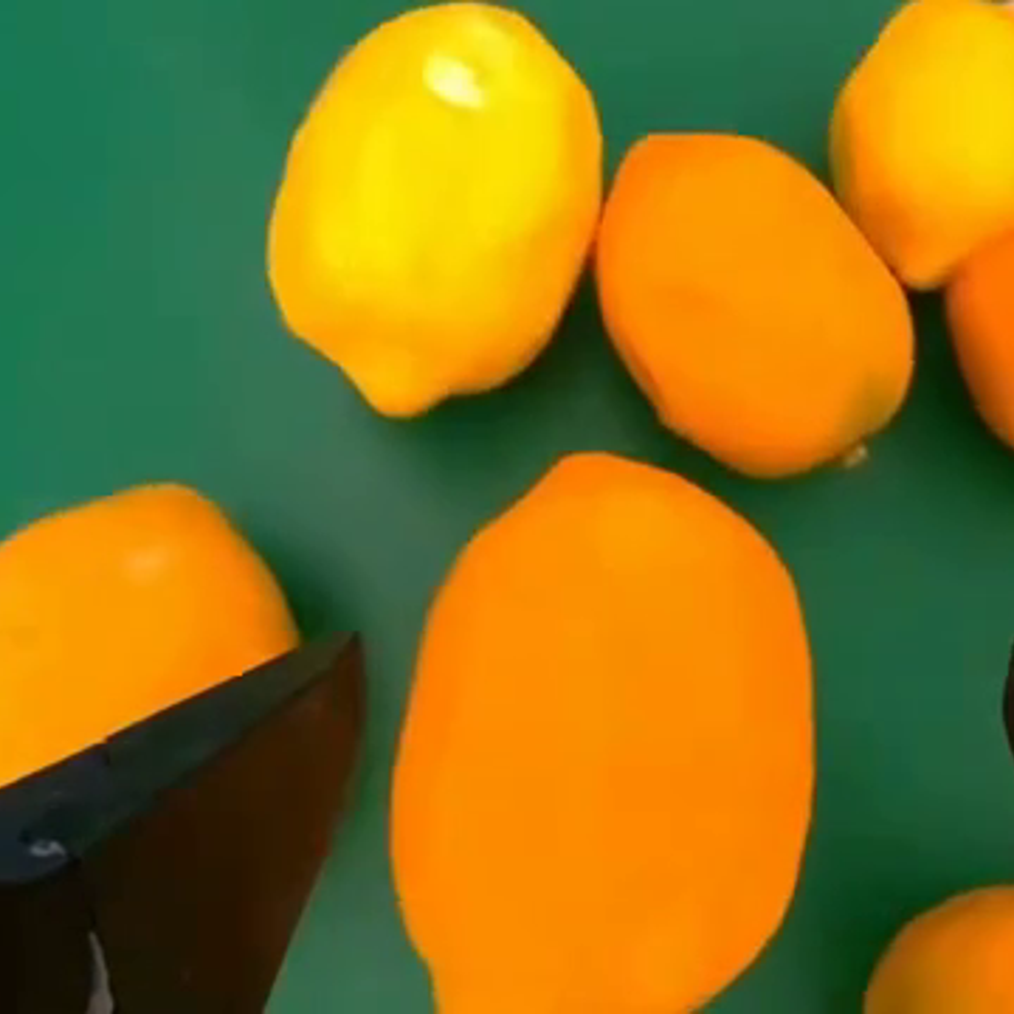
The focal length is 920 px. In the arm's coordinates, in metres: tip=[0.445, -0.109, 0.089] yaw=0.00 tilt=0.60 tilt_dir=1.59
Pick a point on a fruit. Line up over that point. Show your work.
Fruit: pixel (606, 759)
Going straight down, the gripper lands at: (681, 689)
Error right in the picture ≈ -0.012 m
Error up in the picture ≈ -0.010 m
Picture right, in the arm's axes = (cos(yaw), sin(yaw)) = (cos(0.00), sin(0.00)) = (1.000, 0.000)
Picture up, in the arm's axes = (-sin(yaw), cos(yaw)) = (0.000, 1.000)
Move = error right × picture right + error up × picture up = -0.012 × (1.000, 0.000) + (-0.010) × (0.000, 1.000) = (-0.012, -0.010) m
Target = tip + move = (0.445, -0.109) + (-0.012, -0.010) = (0.433, -0.119) m
Length of the move = √((-0.012)² + (-0.010)²) = 0.016 m
Lined up already (within 0.02 m)? 0.016 < 0.02, so yes
